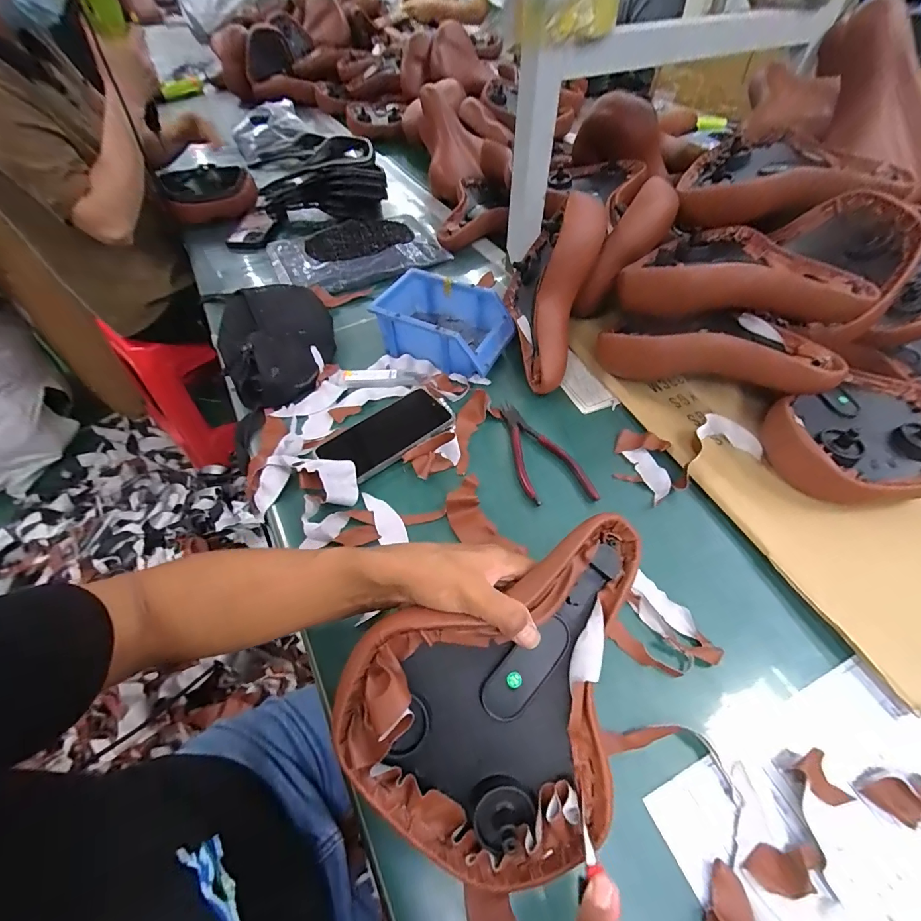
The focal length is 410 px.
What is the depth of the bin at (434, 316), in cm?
59.1
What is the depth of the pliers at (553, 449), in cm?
48.9
